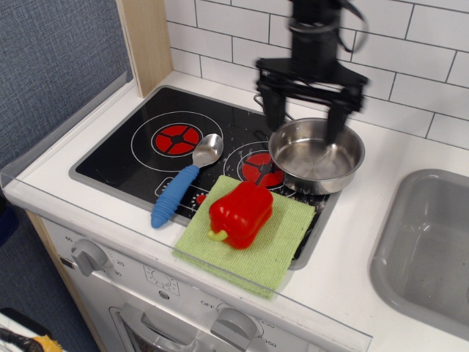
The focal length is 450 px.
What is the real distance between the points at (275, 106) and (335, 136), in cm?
6.2
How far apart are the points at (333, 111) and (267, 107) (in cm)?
6.4
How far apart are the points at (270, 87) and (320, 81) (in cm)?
4.7
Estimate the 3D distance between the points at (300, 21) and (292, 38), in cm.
1.6
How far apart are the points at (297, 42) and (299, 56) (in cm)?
1.2
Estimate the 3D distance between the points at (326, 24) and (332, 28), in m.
0.006
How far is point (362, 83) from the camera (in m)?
0.37
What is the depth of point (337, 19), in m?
0.35
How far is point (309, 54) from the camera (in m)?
0.36
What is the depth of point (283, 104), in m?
0.44
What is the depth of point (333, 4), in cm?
34.0
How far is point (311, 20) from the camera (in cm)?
34.5
